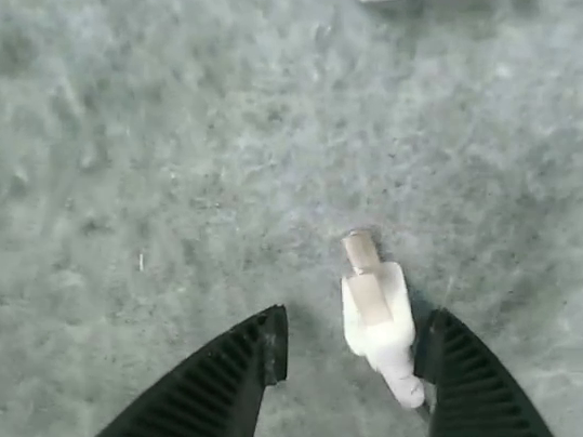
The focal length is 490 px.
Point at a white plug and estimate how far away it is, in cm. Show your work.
Pixel: (378, 317)
Edges: (344, 325), (411, 315)
Apparent size = √((411 − 344)² + (325 − 315)²) = 68 px
True size ≈ 1.7 cm
Distance from the camera = focal length × true size ÷ apparent size = 490 × 1.7 ÷ 68 = 12.2 cm
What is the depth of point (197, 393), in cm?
9.6
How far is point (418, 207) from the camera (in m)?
0.12
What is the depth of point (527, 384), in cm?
14.1
